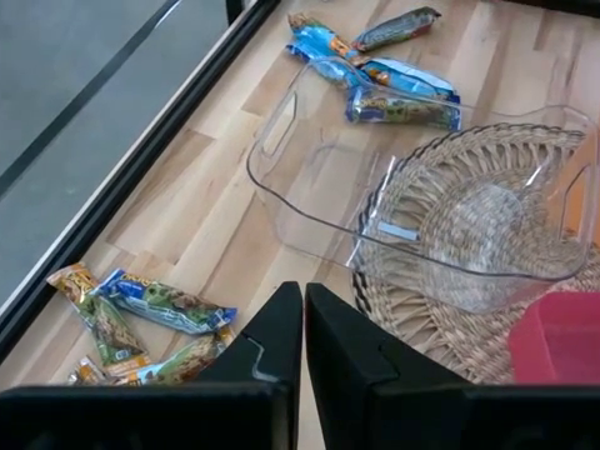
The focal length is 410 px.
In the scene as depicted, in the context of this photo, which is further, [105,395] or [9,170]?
[9,170]

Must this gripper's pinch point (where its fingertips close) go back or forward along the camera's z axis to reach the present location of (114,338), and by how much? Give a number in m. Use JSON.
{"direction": "forward", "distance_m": 0.232}

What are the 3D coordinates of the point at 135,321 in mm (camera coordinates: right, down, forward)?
(-155, 92, 368)

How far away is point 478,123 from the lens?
0.490m

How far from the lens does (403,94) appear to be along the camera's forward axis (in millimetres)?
495

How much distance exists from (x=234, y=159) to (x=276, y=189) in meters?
0.066

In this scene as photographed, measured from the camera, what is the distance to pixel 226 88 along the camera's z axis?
52.5cm

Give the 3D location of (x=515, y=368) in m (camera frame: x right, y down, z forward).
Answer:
(0.173, 0.116, 0.339)

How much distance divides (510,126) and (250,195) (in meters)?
0.307

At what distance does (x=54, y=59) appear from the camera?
5.992 ft

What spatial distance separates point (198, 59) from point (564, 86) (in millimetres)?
1603

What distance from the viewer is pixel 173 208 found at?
43.5 cm

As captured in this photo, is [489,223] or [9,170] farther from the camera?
[9,170]

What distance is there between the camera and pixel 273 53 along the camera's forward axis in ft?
1.826

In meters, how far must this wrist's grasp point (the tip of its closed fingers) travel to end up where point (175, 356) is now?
0.268

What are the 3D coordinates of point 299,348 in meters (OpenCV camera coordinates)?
(0.000, 0.022, 0.071)

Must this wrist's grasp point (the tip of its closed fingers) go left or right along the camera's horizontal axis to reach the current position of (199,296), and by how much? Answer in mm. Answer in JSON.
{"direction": "left", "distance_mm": 98}

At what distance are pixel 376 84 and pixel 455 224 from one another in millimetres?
209

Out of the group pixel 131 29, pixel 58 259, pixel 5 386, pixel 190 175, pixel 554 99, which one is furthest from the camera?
pixel 131 29

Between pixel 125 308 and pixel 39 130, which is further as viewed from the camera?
pixel 39 130

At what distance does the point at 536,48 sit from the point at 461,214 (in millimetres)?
292

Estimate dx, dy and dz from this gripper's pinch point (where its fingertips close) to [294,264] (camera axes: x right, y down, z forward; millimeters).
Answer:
(-7, 19, 292)

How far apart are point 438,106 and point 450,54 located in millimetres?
121

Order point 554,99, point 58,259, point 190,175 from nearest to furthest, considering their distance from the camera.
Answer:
1. point 58,259
2. point 190,175
3. point 554,99

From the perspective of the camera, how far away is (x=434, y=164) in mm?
457

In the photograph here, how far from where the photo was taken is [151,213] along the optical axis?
431 millimetres

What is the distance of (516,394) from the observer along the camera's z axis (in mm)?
36
